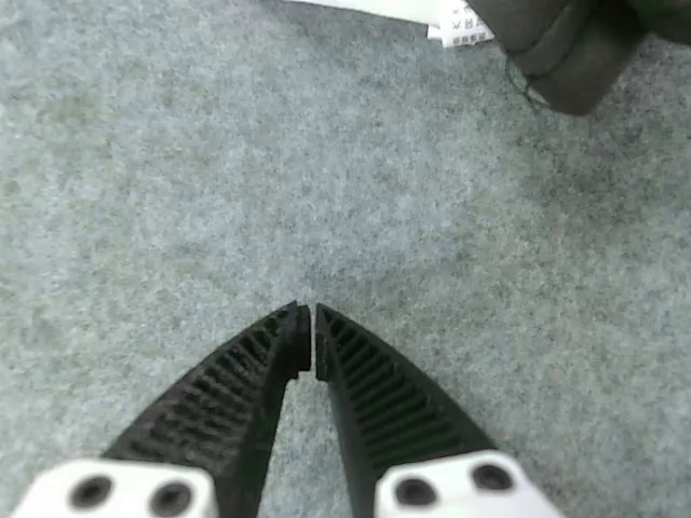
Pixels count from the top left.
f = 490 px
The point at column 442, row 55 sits 14 cm from the camera.
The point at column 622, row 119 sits 14 cm from the camera.
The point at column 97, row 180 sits 14 cm from the camera.
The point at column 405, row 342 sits 14 cm from the camera.
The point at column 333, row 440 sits 13 cm from the camera.
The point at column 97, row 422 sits 13 cm from the camera.
